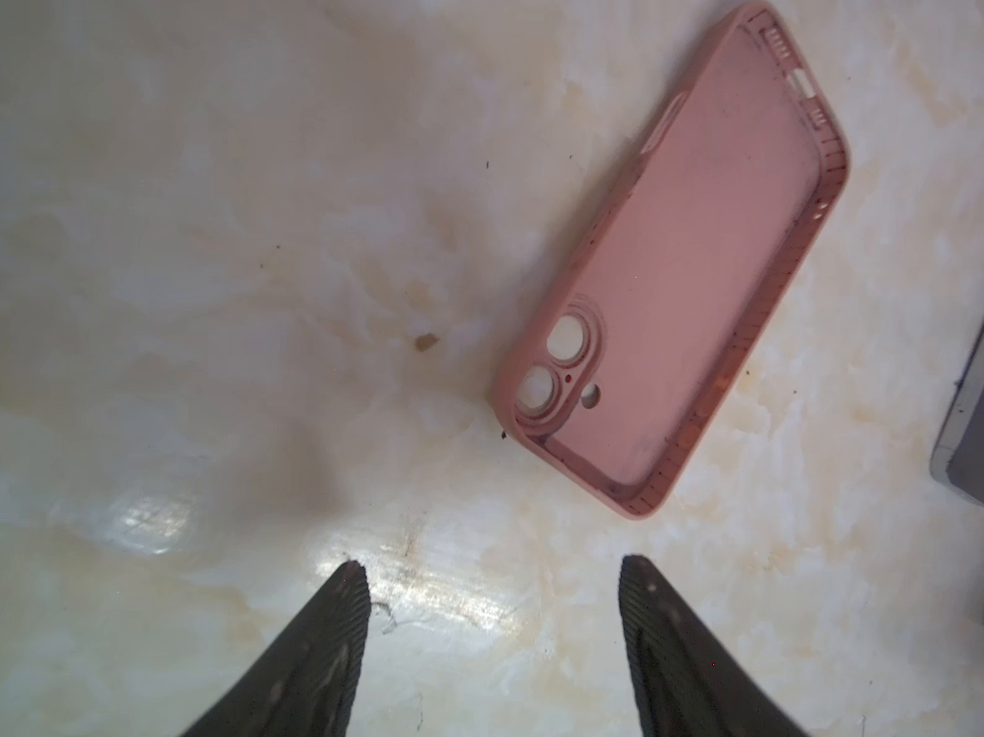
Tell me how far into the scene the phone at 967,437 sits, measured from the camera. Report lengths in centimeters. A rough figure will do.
21
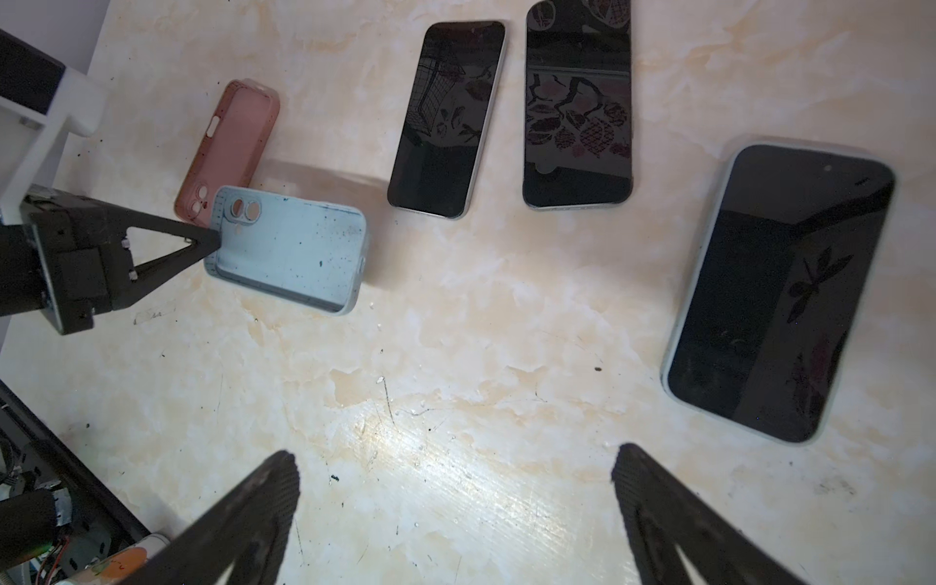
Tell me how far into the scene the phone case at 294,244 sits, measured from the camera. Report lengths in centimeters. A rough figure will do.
25
